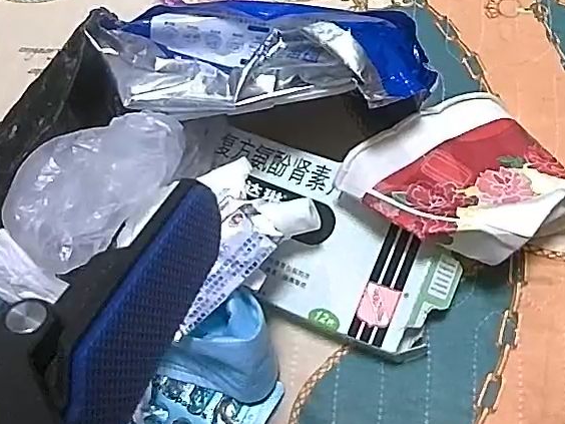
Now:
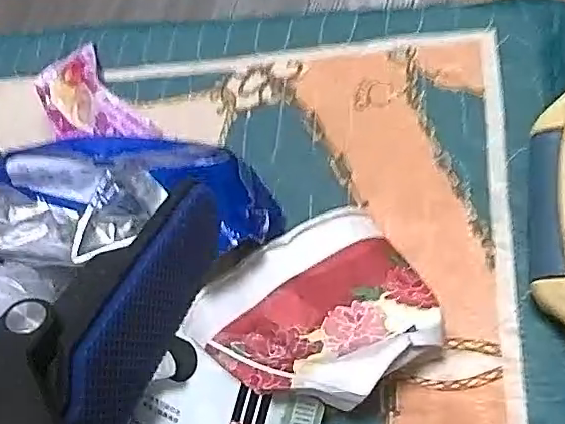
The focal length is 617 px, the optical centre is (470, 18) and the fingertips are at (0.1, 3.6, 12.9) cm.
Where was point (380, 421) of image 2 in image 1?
[508, 290]
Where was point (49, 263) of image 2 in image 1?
[197, 114]
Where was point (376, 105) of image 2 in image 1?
[505, 16]
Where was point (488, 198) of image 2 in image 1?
out of view
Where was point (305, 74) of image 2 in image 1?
out of view
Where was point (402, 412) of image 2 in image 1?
[530, 282]
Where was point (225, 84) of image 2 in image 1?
out of view
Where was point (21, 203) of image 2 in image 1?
[163, 57]
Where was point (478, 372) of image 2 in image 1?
out of view
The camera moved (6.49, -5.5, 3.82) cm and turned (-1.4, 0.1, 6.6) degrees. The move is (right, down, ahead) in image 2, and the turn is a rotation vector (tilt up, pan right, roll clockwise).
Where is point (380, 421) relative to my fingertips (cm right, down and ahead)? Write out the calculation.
Same point in image 1: (508, 290)
Lens distortion: too large to triangulate
Depth by eye ~ 20.7 cm
Right of the camera ~ -3.6 cm
Down from the camera ~ 16.1 cm
Offset = (right, down, depth) - fingertips = (-3.6, 16.1, 20.7) - (0.1, 3.6, 12.9) = (-3.7, 12.5, 7.8) cm
Between the fingers? no
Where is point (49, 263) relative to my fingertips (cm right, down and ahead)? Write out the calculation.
Same point in image 1: (197, 114)
Lens distortion: too large to triangulate
Depth by eye ~ 19.5 cm
Right of the camera ~ -17.3 cm
Down from the camera ~ 10.0 cm
Offset = (right, down, depth) - fingertips = (-17.3, 10.0, 19.5) - (0.1, 3.6, 12.9) = (-17.4, 6.4, 6.6) cm
Between the fingers? no
